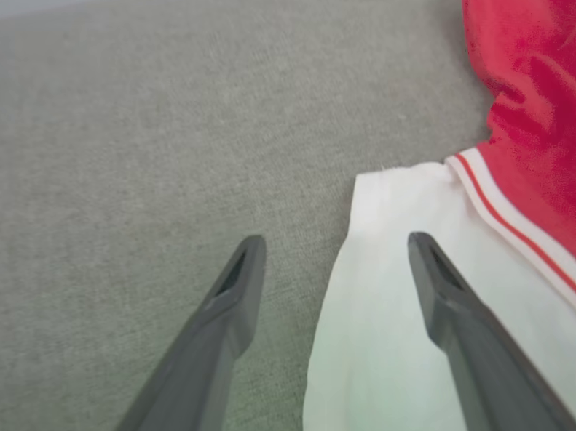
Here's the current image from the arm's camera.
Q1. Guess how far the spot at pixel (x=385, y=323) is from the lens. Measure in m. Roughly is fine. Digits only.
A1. 0.15

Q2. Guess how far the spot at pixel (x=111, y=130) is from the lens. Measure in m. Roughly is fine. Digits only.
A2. 0.21

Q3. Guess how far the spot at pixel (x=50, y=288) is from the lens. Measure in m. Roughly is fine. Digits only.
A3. 0.17

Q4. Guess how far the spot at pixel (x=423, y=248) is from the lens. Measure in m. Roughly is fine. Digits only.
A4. 0.09

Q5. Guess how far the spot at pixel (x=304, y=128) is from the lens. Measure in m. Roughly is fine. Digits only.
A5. 0.20

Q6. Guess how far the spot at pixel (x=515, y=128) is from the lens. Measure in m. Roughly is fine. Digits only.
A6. 0.18

